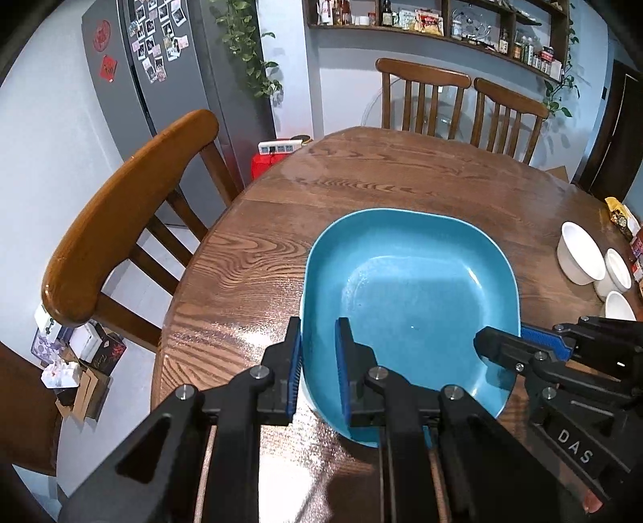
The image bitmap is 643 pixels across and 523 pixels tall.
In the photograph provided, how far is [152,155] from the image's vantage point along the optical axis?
0.990 feet

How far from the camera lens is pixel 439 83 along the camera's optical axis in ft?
2.635

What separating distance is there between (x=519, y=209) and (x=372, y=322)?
414 millimetres

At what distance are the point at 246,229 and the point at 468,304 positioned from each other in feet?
0.970

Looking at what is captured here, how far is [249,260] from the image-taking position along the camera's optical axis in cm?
30.3

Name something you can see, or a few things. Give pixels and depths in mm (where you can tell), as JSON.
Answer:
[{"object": "wooden table", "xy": [361, 177], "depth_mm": 399}, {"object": "blue squarish plate", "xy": [410, 297], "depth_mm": 143}, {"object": "fridge", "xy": [160, 72]}]

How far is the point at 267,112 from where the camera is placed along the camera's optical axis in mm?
1187

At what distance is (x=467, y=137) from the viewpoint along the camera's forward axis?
1.069 meters

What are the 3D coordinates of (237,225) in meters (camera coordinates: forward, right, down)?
(0.345, -0.125, -0.055)

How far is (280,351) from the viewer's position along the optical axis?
0.093 meters

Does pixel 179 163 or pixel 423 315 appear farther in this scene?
pixel 179 163

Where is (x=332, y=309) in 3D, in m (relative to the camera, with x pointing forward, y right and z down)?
(0.137, 0.006, 0.026)

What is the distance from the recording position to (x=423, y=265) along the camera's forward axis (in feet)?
0.495

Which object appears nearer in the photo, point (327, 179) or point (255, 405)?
point (255, 405)

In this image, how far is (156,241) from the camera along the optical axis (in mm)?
1461

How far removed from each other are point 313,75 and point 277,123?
353mm

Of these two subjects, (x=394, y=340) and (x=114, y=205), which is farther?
(x=114, y=205)

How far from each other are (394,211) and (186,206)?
1.315 ft
